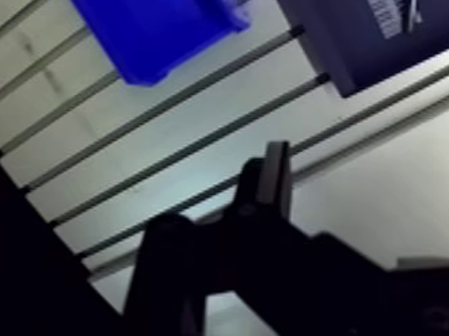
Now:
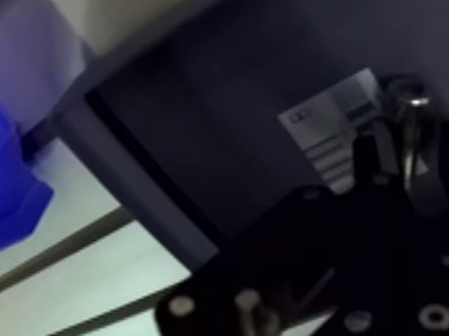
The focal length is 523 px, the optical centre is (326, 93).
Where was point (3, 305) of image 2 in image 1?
[168, 121]
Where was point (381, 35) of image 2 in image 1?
out of view
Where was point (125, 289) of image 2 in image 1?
[262, 95]
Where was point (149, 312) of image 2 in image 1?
[270, 114]
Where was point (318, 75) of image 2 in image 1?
out of view
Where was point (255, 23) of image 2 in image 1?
out of view
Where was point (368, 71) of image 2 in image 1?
out of view
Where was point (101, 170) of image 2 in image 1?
out of view
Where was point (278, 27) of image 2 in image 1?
out of view
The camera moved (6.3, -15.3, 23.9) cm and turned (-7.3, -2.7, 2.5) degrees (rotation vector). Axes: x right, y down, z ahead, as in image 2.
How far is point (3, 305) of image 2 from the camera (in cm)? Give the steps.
In image 1: (168, 121)
Lens distortion: too large to triangulate
Depth ~ 24.3 cm
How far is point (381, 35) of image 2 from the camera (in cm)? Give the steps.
In image 1: out of view, so can't triangulate
Depth ~ 16.7 cm
